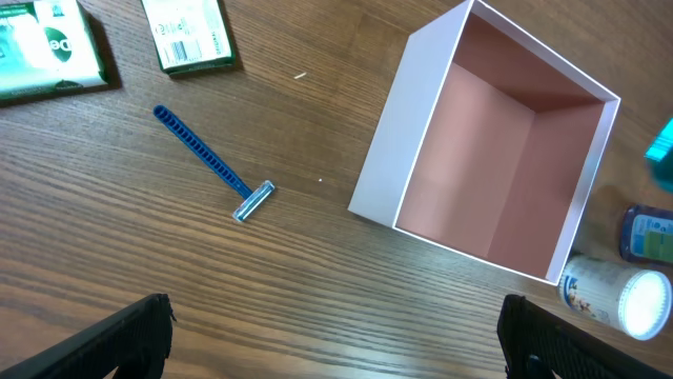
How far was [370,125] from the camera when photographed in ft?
1.115

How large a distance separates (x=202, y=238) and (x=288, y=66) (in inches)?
6.74

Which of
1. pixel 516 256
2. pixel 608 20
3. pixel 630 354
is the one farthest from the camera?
pixel 630 354

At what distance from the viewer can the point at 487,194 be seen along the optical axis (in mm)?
394

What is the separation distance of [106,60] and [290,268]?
0.757 ft

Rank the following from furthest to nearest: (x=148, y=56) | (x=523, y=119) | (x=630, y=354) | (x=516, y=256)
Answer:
(x=630, y=354), (x=523, y=119), (x=516, y=256), (x=148, y=56)

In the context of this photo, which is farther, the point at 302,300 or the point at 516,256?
the point at 516,256

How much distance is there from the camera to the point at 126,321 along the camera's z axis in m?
0.076

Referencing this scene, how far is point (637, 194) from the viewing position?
48.1 centimetres

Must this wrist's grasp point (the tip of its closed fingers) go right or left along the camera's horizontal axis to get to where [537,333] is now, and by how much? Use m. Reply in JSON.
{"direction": "right", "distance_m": 0.047}

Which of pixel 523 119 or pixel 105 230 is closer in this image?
pixel 105 230

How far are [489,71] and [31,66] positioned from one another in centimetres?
38.8

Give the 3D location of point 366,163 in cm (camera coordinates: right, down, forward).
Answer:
(2.9, -2.6, 33.7)

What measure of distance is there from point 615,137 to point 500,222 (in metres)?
0.223

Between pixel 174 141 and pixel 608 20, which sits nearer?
pixel 174 141

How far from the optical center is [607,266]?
40.8 cm

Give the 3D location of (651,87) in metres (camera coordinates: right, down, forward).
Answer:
(0.439, -0.143, 0.472)

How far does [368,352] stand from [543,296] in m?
0.247

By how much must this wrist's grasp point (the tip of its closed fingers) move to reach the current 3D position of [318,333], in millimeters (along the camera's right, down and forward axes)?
(-18, 109, 245)

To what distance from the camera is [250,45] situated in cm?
29.7

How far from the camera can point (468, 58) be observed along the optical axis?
1.123 ft

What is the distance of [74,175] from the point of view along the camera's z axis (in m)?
0.263

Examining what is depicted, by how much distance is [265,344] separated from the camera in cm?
32.4

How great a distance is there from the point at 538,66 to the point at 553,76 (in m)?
0.020

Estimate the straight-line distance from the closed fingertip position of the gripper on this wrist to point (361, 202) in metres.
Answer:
0.224

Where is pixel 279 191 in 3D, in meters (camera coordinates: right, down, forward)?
(-0.054, 0.000, 0.316)

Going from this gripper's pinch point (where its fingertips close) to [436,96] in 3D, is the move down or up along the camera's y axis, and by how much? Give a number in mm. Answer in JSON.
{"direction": "up", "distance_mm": 105}
